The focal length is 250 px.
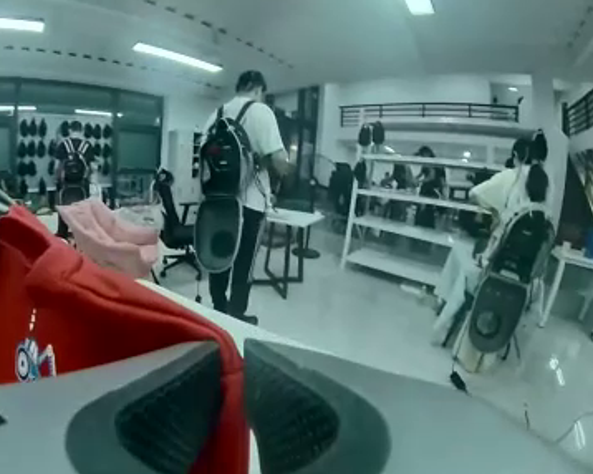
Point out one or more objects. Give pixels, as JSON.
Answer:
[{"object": "red fabric", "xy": [214, 464]}]

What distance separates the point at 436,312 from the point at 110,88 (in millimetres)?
5657

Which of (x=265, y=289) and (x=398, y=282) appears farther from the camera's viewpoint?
(x=398, y=282)

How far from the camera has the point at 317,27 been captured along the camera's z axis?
2.371 m

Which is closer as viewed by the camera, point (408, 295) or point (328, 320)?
point (328, 320)

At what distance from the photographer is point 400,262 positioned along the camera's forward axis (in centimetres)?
322.8

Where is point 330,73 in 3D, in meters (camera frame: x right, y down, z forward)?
(0.663, -2.618, 3.680)

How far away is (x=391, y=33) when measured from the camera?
2381 mm

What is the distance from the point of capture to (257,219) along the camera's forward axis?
1.539 m

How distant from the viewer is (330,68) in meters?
3.475

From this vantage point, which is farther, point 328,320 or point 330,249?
point 330,249

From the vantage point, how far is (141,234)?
190.0cm

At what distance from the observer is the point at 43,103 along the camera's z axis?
2256mm

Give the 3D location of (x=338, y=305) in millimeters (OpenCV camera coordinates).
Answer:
(404, 637, 2355)

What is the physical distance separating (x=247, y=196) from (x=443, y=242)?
7.112ft

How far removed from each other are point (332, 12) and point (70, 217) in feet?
10.097

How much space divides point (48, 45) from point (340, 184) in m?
4.846

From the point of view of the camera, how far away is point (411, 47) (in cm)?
260.3
